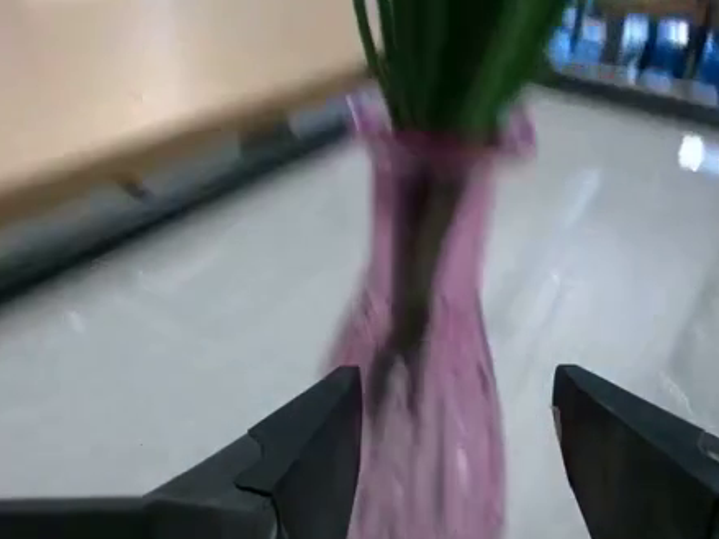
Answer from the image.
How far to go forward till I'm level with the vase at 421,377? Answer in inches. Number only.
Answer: 0.7
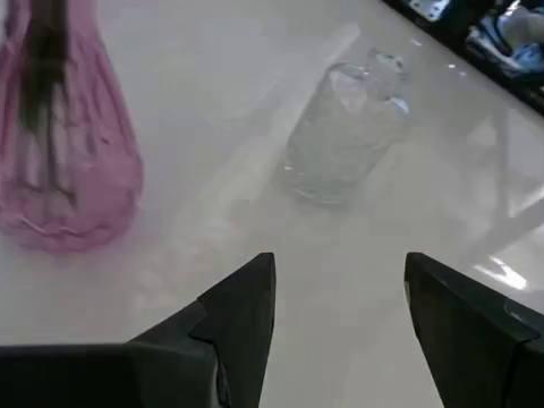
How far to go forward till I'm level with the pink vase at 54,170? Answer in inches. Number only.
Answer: 2.4
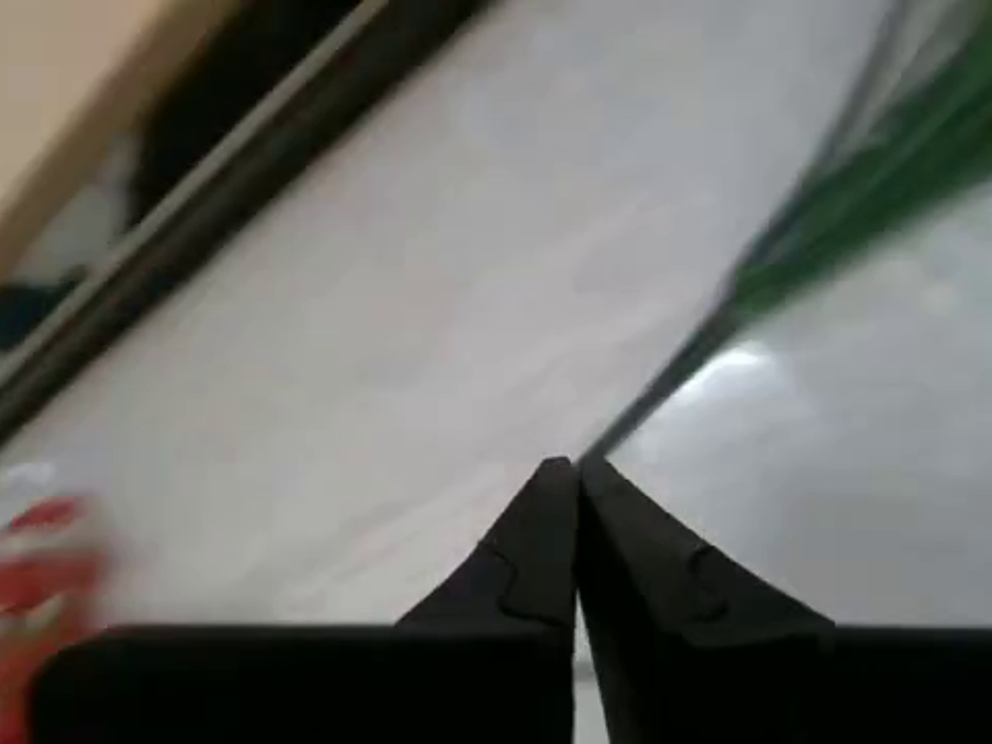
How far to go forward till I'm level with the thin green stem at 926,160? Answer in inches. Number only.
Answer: 4.0
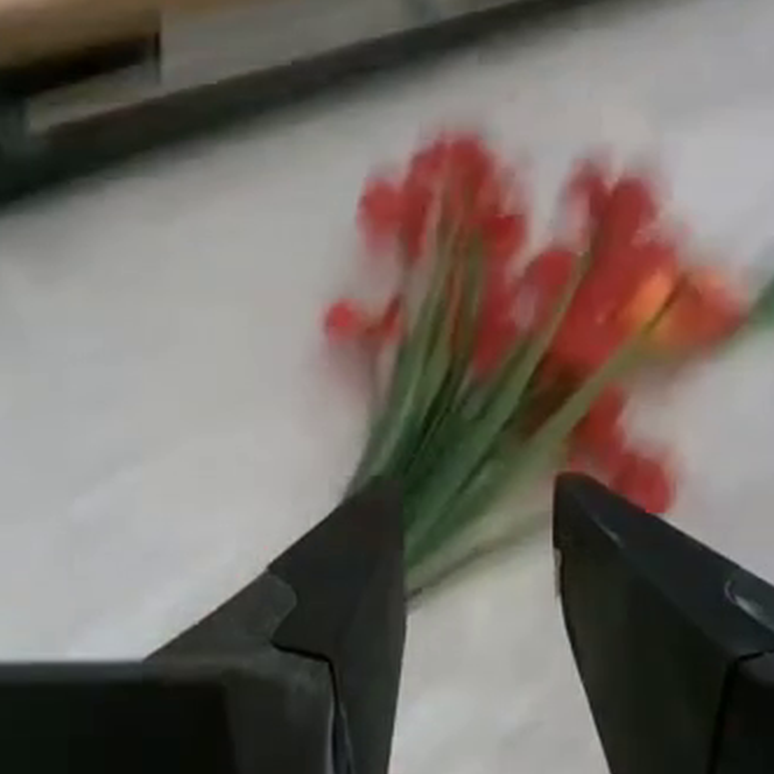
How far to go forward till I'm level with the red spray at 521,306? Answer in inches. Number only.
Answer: 6.8
